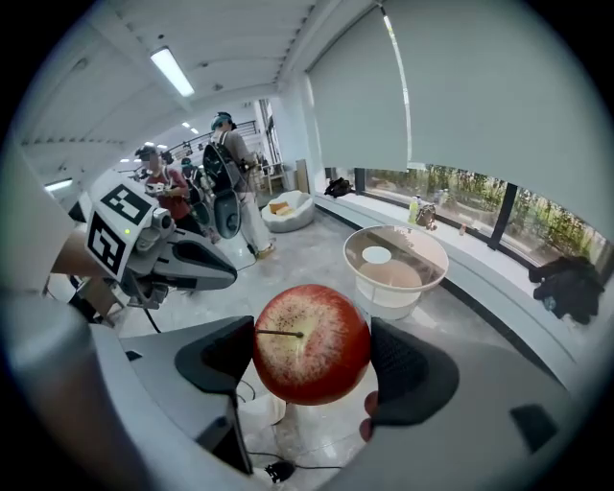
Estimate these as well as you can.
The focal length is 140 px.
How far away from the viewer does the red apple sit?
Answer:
Approximately 0.06 meters
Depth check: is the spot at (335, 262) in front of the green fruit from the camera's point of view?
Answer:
I can't spot any green fruit.
